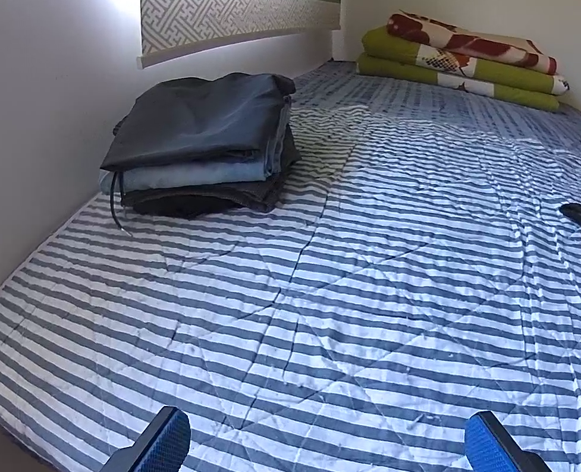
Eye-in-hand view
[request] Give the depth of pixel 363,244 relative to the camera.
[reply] approx. 17.8 inches
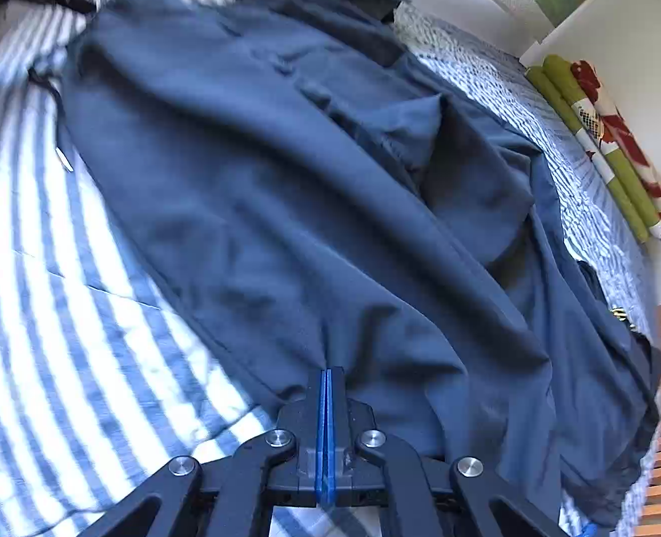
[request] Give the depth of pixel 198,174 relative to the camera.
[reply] approx. 5.8 inches
